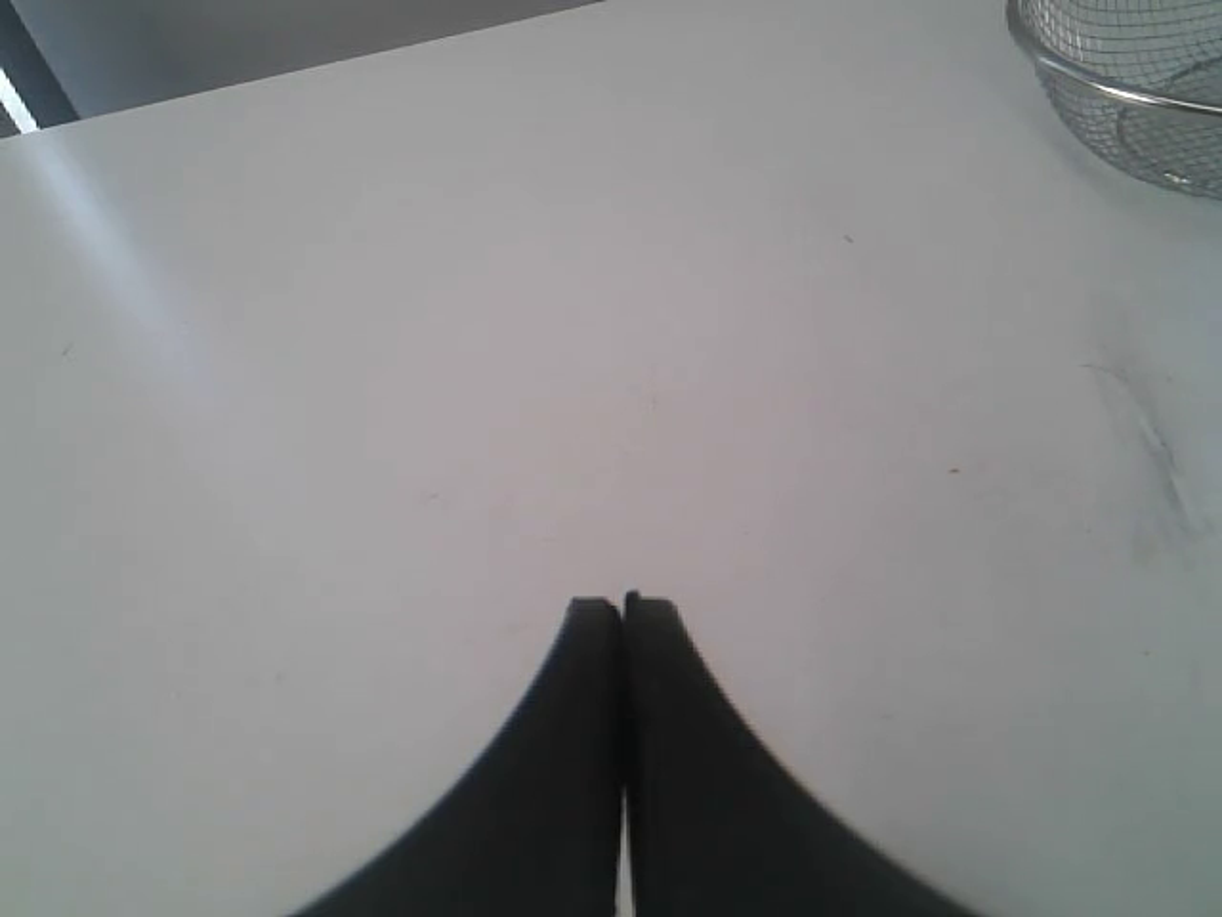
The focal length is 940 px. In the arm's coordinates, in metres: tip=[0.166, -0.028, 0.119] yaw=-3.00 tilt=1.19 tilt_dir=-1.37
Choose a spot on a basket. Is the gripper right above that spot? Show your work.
Basket: at (1125, 96)
Going straight down, the gripper lands: below the picture
Gap right in the picture ~ 0.167 m
Gap up in the picture ~ 0.243 m
Picture right, in the arm's axes = (cos(yaw), sin(yaw)) = (cos(-3.00), sin(-3.00)) = (-0.990, -0.141)
Picture up, in the arm's axes = (-sin(yaw), cos(yaw)) = (0.141, -0.990)
Move = gap right * picture right + gap up * picture up = 0.167 * (-0.990, -0.141) + 0.243 * (0.141, -0.990) = (-0.131, -0.264) m
Target = tip + move = (0.166, -0.028) + (-0.131, -0.264) = (0.035, -0.292) m
Distance to move = sqrt((-0.131)**2 + (-0.264)**2) = 0.295 m
Lined up (within 0.02 m)? 0.295 >= 0.02, so no
